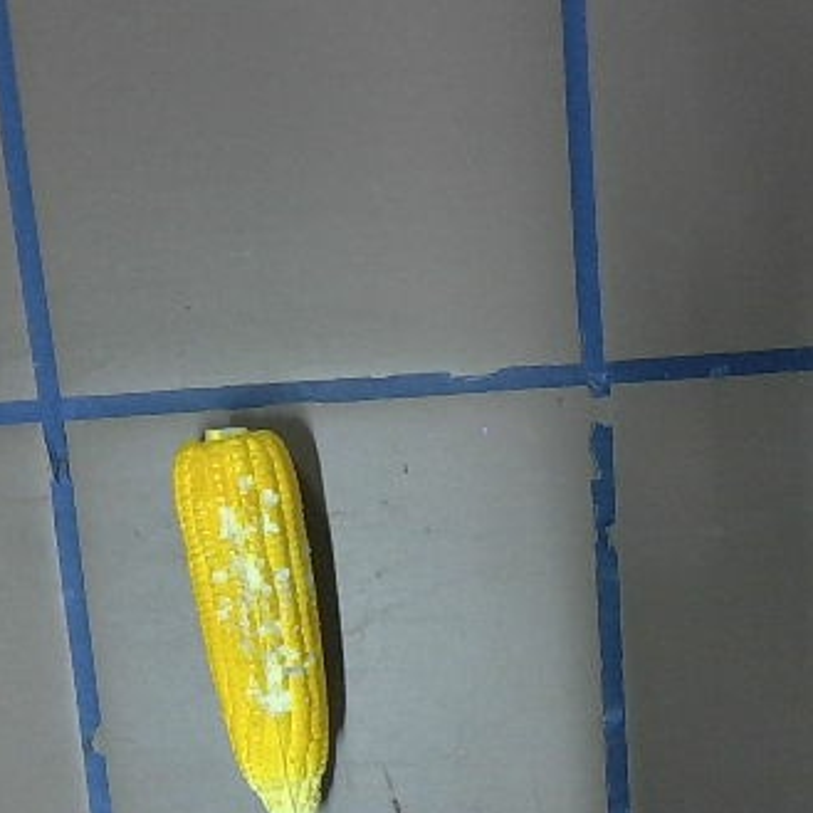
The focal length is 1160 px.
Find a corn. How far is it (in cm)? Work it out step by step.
Position in the image: (238, 505)
Edges: (206, 646), (317, 624)
Apparent size = √((317 - 206)² + (646 - 624)²) = 113 px
Actual size ≈ 4.6 cm
Depth = focal length · actual size / apparent size = 1160 · 4.6 / 113 = 47.2 cm
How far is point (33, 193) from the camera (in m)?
0.480
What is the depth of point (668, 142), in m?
0.470
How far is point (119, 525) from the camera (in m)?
0.510
